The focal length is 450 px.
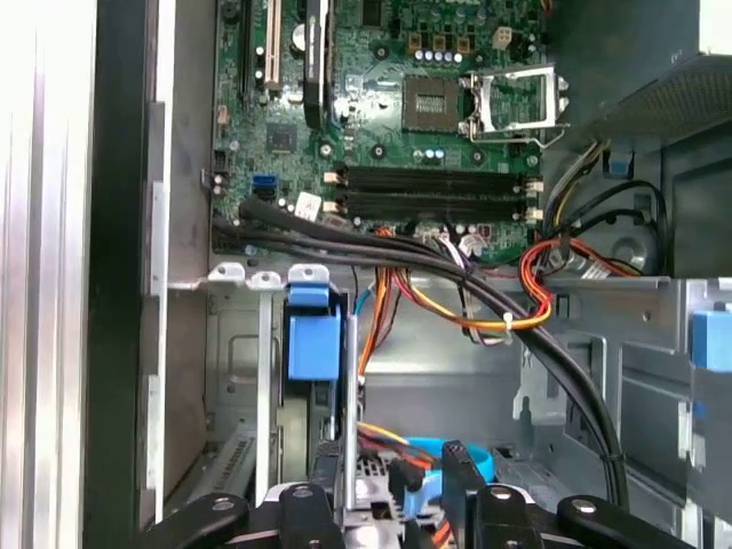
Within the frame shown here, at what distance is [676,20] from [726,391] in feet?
0.582

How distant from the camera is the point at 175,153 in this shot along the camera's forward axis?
0.253 meters

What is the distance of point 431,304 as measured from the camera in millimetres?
267

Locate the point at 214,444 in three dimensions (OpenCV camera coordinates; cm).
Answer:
(-11.2, 12.2, 33.3)

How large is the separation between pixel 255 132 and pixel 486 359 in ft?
0.811

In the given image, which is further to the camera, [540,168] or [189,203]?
[540,168]

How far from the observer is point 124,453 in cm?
16.8

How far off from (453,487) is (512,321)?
5.56 inches

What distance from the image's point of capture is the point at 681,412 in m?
0.196

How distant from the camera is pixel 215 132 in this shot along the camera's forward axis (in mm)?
325

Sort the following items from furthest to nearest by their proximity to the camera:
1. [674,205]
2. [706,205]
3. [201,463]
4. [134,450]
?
[674,205]
[706,205]
[201,463]
[134,450]

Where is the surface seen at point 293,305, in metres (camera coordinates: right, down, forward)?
(-0.031, 0.011, 0.192)

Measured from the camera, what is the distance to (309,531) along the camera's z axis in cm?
8.8

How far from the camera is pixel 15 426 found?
331 mm

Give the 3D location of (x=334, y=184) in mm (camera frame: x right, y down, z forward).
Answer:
(-23, -69, 329)

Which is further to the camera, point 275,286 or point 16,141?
point 16,141

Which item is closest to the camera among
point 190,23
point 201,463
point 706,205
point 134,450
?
point 134,450

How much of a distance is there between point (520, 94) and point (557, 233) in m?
0.110

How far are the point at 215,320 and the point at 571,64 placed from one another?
31.6cm

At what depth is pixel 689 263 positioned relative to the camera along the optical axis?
329 mm

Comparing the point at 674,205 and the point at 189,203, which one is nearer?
the point at 189,203

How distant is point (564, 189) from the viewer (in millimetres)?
334

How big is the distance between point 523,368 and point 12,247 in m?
0.378
